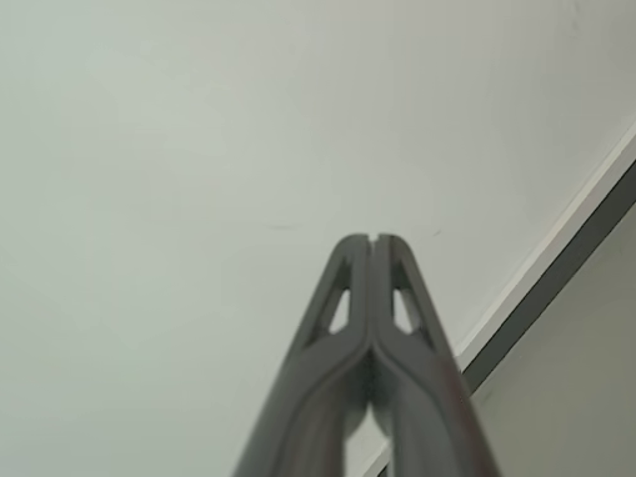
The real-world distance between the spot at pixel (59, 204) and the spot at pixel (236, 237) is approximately 20 centimeters.
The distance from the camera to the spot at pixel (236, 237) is 74 centimeters.
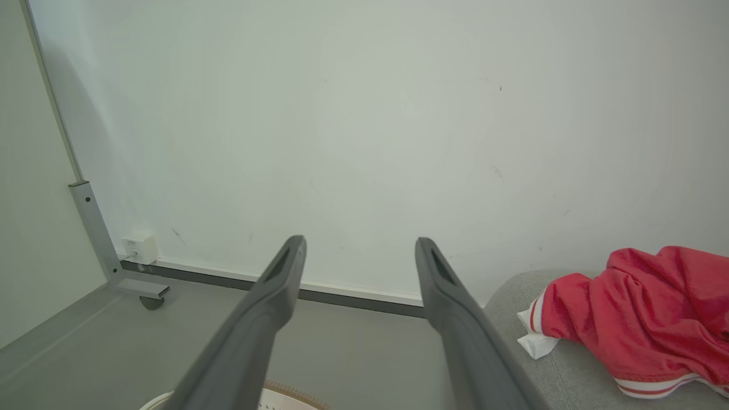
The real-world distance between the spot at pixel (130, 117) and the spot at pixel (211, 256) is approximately 44 centimeters.
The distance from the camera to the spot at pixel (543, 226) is 61 centimeters.
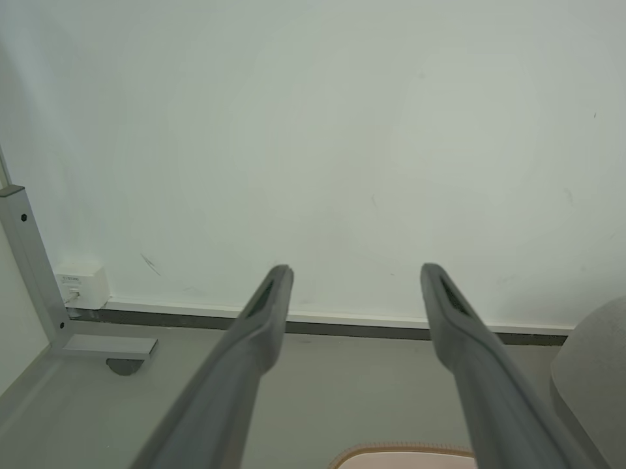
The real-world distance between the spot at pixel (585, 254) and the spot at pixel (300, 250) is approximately 68 centimeters.
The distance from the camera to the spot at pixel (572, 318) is 76 centimeters.
